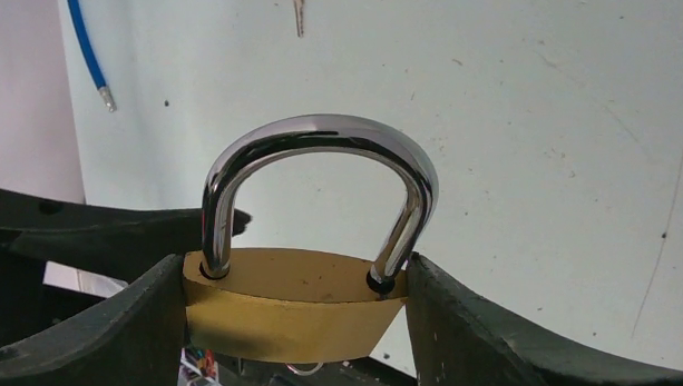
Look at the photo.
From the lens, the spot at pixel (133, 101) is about 539 millimeters away.
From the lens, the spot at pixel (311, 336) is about 126 millimeters away.
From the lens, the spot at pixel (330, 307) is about 124 millimeters away.
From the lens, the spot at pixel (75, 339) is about 77 millimeters away.
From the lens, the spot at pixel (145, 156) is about 550 millimeters away.
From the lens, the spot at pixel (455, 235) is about 336 millimeters away.
